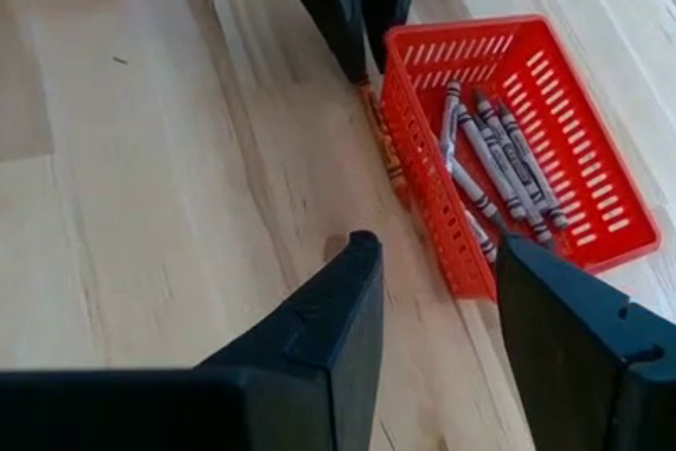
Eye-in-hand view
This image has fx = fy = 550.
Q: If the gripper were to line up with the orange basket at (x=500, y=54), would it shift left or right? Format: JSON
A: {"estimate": "right"}
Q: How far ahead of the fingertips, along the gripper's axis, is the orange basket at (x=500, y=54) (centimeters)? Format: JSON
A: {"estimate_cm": 25}
